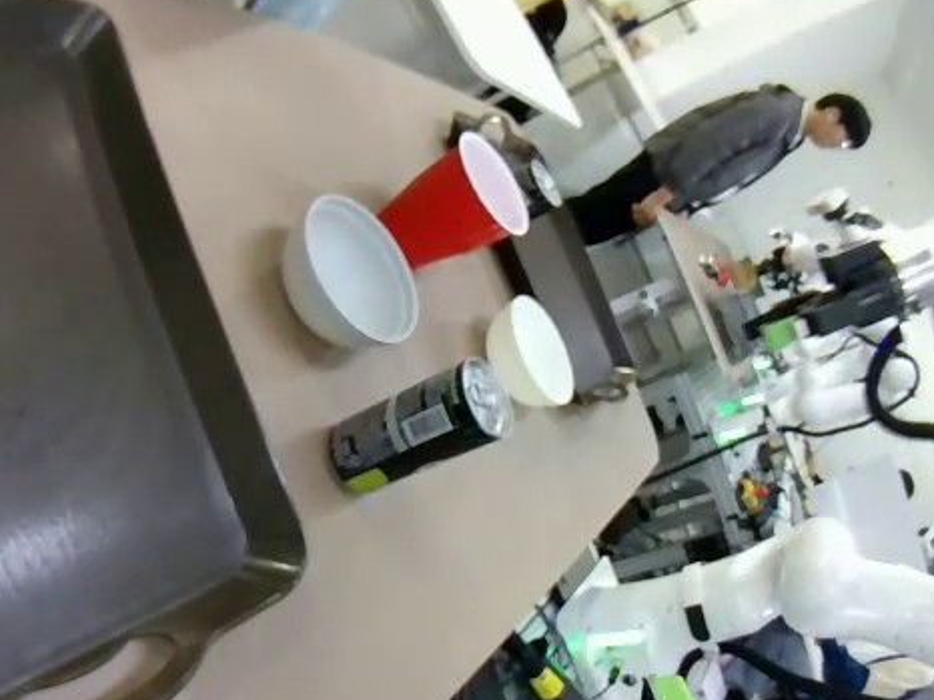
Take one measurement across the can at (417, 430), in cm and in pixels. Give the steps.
Actual size ~ 12.1 cm
Endpoints: (336, 469), (504, 389)
Apparent size = sqrt((504 - 336)**2 + (469 - 389)**2) = 186 px
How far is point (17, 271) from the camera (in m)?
0.332
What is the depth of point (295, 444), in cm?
46.4
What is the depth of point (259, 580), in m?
0.394
